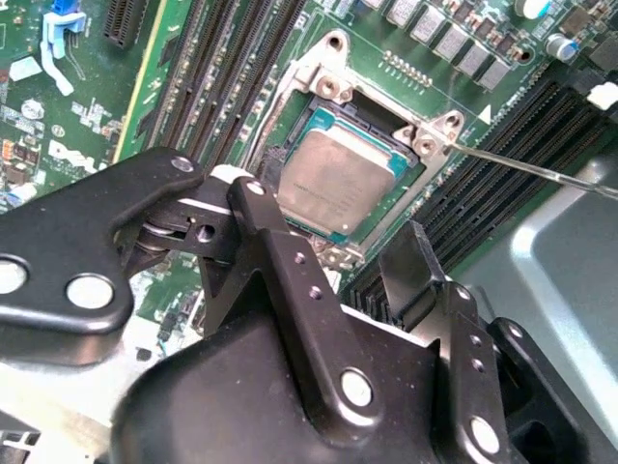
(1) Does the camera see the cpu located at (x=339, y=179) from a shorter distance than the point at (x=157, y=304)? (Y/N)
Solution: Y
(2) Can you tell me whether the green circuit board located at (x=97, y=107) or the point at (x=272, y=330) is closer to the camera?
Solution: Of the point at (x=272, y=330) and the green circuit board located at (x=97, y=107), the one nearer the lens is the point at (x=272, y=330).
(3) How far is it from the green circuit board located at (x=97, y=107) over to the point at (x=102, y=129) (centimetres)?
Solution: The point at (x=102, y=129) lies at a distance from the green circuit board located at (x=97, y=107) of about 0.9 centimetres.
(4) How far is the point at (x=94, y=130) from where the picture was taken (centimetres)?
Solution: The point at (x=94, y=130) lies at roughly 15.9 centimetres from the camera.
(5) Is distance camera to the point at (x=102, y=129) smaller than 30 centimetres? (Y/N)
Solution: Y
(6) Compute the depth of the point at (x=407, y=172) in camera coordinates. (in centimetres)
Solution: The point at (x=407, y=172) sits 16.8 centimetres from the camera.
